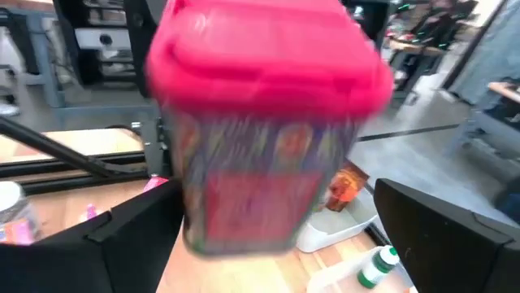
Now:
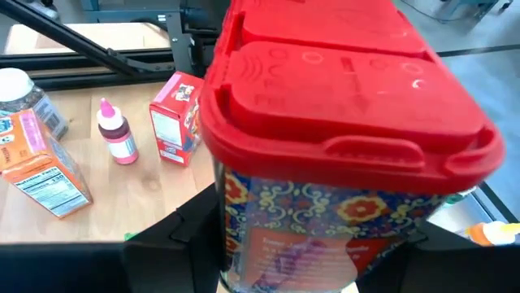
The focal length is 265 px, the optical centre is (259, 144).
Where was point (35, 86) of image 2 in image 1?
[21, 196]
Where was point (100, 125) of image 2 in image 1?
hidden
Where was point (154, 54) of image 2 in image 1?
[128, 156]
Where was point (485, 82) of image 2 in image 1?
[414, 158]
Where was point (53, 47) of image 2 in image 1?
[31, 154]
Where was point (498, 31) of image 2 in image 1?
[414, 117]
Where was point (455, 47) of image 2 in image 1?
[385, 130]
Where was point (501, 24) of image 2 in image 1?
[417, 112]
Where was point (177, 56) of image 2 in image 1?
[149, 158]
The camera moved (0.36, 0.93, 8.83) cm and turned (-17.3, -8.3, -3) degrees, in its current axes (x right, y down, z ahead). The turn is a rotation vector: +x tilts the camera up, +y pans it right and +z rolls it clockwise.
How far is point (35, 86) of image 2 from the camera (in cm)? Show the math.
In image 1: (21, 196)
Lens distortion: small
Corrected for the turn = (21, 196) rotated by (17.3, 8.3, 3) degrees = (84, 104)
Disparity in x = 84 − 35 = 49 px
Pixels from centre = 84 − 259 = -175 px
Depth = (focal length × move right − pixels from centre × move ahead) ÷ disparity = (265 × 0.36 − (-175) × 8.83) ÷ 49 = (95.4 − (-1545.25)) ÷ 49 = 1640.65 ÷ 49 = 33.5 cm
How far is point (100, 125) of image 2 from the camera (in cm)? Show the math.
In image 1: hidden, so can't triangulate
Depth ≈ 32.6 cm
